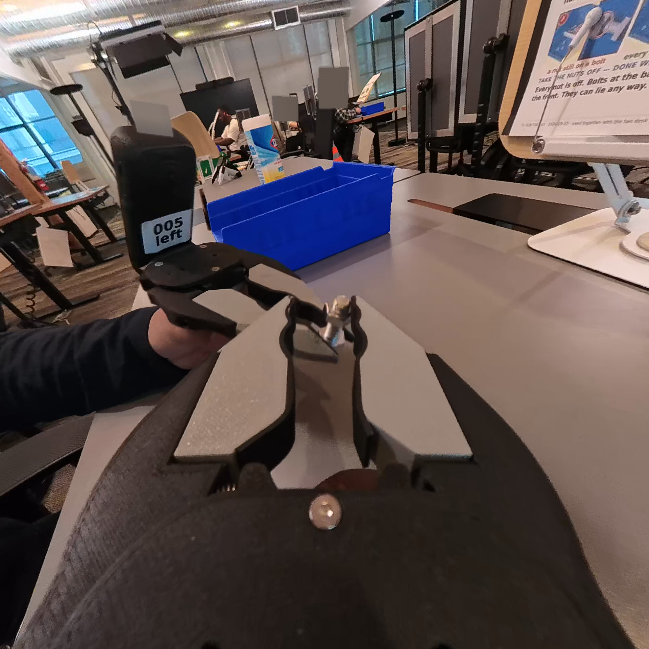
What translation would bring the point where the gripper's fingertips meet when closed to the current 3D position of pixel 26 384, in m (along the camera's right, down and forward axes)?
(-0.286, 0.072, 0.110)

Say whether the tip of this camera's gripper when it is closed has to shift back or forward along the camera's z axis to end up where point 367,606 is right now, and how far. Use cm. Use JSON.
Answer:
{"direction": "back", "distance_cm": 11.3}

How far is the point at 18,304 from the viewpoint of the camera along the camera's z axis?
287.6 centimetres

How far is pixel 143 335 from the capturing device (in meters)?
0.265

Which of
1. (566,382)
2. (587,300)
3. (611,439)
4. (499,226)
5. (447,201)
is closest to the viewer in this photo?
(611,439)

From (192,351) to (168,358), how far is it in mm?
38

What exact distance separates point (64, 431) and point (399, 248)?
605mm

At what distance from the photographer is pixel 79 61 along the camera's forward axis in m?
4.637

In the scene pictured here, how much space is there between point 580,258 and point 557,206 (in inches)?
6.93

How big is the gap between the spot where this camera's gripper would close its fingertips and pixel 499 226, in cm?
40.0

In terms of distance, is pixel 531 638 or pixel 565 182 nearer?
pixel 531 638

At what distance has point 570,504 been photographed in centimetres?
15.0

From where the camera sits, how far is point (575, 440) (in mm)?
173

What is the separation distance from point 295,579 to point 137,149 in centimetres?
20.3

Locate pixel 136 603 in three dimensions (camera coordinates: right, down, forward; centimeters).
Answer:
(-2.7, 4.1, 4.0)

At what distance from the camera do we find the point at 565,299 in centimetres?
27.0

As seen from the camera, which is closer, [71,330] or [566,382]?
[566,382]

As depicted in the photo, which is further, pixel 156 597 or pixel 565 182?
pixel 565 182

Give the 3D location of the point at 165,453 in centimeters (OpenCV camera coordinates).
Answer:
(-3.7, 3.0, 6.3)

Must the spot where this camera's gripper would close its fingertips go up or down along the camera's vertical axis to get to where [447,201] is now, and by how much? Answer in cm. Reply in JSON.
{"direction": "up", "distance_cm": 23.2}

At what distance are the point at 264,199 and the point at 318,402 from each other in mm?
461

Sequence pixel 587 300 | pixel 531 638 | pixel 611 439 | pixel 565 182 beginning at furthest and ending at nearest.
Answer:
pixel 565 182 > pixel 587 300 > pixel 611 439 > pixel 531 638

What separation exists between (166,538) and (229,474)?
1.7 cm

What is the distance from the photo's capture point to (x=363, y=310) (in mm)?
119

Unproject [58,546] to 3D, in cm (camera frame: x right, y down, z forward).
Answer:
(-18.6, 15.5, 19.1)

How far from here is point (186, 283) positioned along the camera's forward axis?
0.187 meters

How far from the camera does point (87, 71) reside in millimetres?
4755
